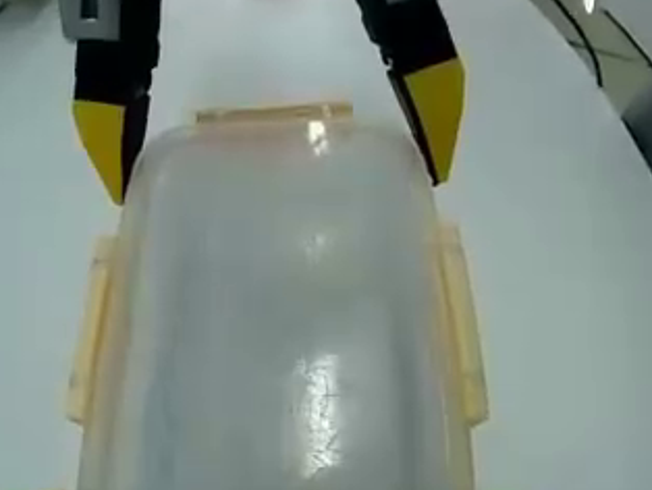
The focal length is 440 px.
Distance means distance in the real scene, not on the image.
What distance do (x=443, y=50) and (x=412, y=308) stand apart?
0.093 m

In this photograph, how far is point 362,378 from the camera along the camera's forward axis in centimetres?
15.0

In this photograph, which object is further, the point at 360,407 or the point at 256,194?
the point at 256,194

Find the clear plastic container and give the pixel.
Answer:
(279, 345)

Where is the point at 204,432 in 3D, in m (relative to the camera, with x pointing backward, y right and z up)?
(-0.136, -0.041, -0.064)

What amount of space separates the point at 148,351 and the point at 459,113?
138 mm

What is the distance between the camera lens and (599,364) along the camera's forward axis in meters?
0.187

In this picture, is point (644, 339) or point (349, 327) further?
point (644, 339)

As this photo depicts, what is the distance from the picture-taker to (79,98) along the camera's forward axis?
12.4 cm

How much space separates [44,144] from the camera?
27.3cm

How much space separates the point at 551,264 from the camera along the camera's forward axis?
8.53 inches

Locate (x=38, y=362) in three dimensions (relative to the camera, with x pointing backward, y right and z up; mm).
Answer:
(-184, -146, -57)

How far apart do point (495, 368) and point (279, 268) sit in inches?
4.24

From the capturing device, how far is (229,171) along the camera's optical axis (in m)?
0.189

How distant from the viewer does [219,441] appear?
13.5 centimetres

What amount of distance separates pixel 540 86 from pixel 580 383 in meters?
0.234

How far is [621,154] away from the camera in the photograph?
0.892 feet

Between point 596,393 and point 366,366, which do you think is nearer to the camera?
point 366,366
